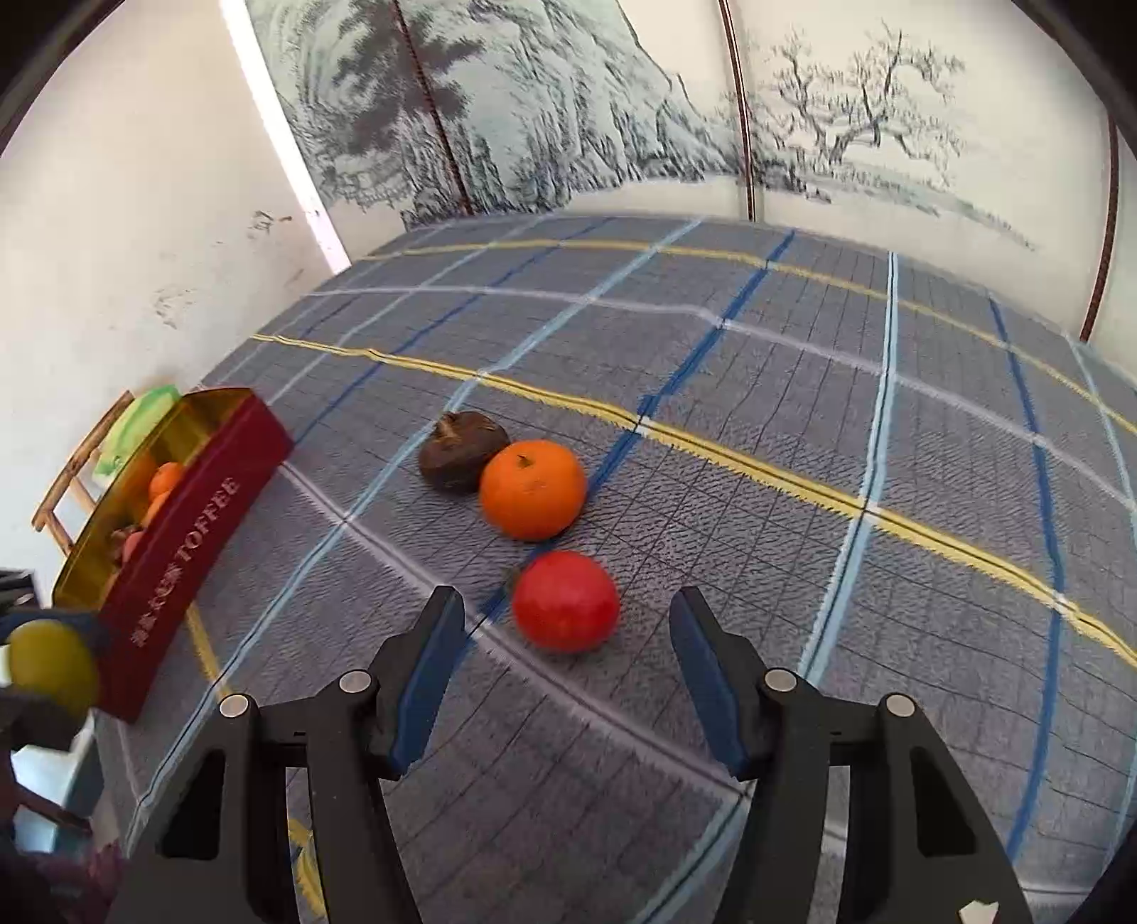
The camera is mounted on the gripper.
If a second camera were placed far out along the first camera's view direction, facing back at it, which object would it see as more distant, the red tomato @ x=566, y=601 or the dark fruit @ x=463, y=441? the red tomato
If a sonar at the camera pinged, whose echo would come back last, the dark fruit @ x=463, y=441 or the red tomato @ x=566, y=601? the dark fruit
